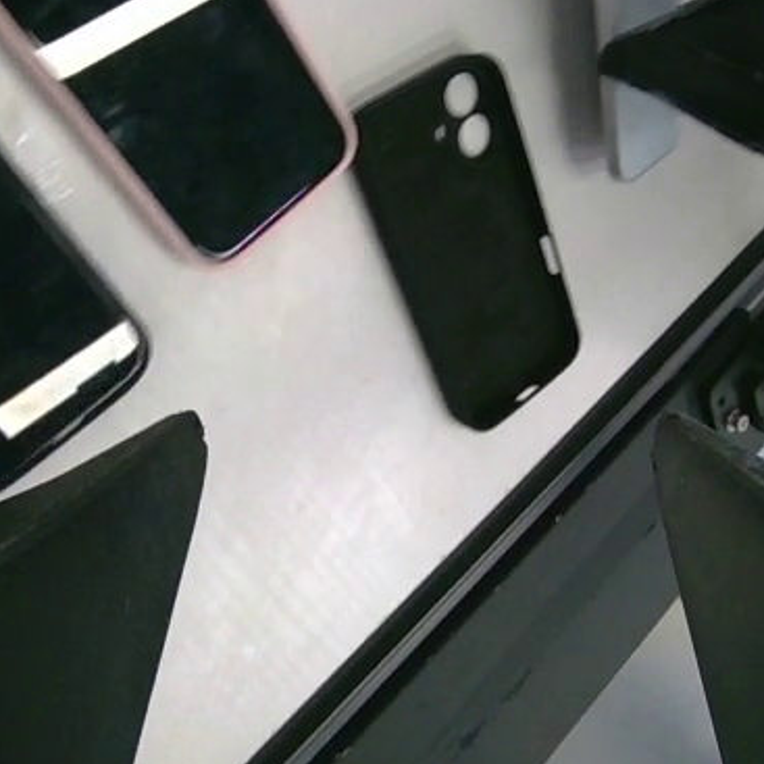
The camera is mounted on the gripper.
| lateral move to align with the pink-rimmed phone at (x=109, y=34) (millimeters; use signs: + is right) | -92 |
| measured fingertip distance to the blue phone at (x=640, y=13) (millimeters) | 256 |
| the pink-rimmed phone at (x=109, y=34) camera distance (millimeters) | 231 |
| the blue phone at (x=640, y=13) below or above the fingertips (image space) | above |
